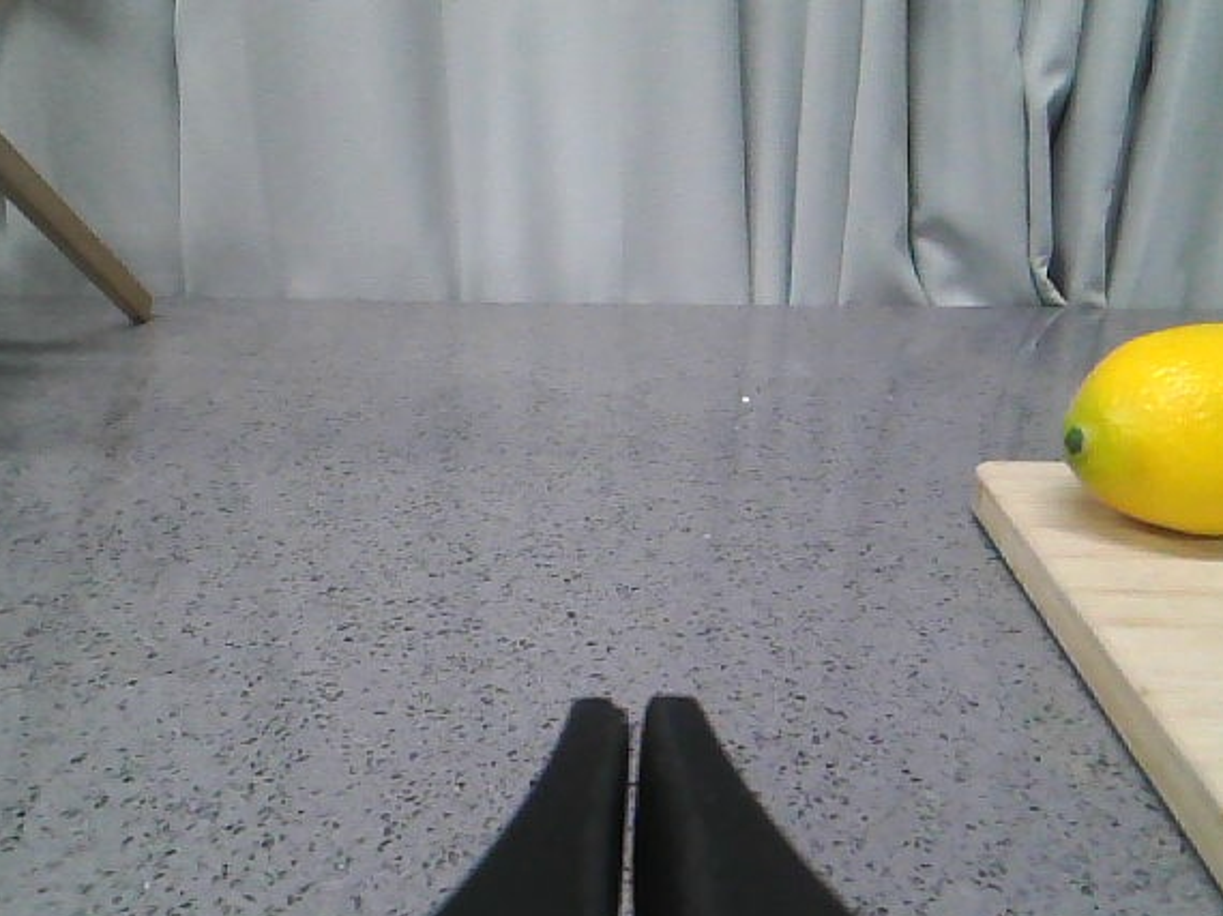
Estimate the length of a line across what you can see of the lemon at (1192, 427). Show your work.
True span: about 6.4 cm
Endpoints: (1192, 324), (1192, 533)
Span in the image = 533 - 324 = 209 px
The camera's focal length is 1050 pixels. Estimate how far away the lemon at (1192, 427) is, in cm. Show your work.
Depth = focal length * true span / span in the image = 1050 * 6.4 / 209 = 32.2 cm
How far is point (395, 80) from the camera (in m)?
0.649
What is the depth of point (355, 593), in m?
0.333
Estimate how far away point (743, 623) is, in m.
0.316
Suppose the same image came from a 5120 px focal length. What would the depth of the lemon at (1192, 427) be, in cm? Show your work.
Depth = focal length * true span / span in the image = 5120 * 6.4 / 209 = 156.8 cm
